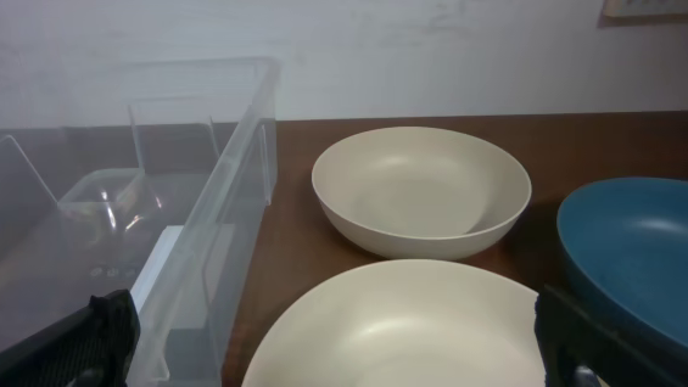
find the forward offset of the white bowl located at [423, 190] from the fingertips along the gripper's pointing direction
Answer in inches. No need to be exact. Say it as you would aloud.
twelve inches
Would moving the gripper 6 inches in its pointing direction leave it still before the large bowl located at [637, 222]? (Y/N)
Y
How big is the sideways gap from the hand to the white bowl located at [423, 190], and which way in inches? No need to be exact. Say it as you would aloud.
four inches right
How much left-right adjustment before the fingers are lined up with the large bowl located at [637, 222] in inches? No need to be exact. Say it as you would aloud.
eleven inches right
